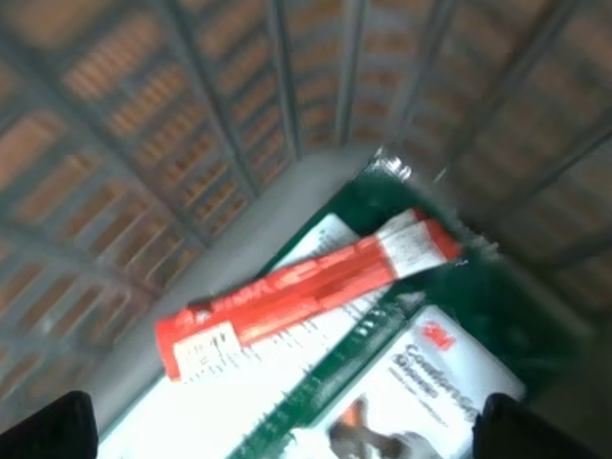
Which object, point (153, 51) or point (545, 225), has more distance to the camera? Tell me briefly.
I think point (545, 225).
Straight-line distance, point (153, 51) to point (249, 128)? A rough figure will do. Tell me briefly.
Somewhere around 0.08 meters.
What distance is point (215, 254) from the camera at? A rough figure will do. Tell me briefly.
It's 0.27 meters away.
I'd like to know which is nearer the camera: point (249, 128) or point (223, 82). Tell me briefly.
Point (223, 82) is in front.
